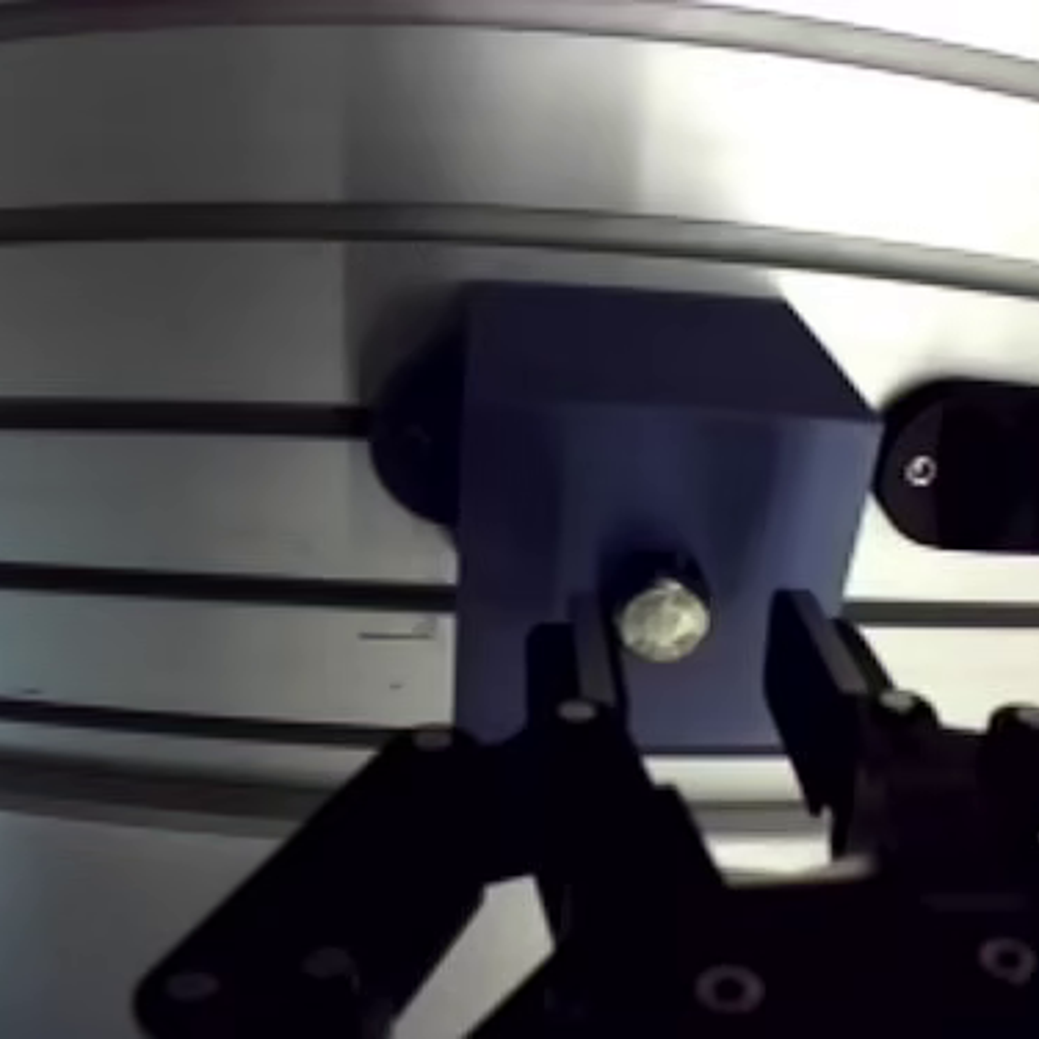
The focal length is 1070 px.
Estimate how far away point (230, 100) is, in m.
0.215
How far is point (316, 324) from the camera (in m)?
0.242
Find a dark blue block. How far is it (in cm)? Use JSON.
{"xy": [670, 426], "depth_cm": 18.0}
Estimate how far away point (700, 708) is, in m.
0.209
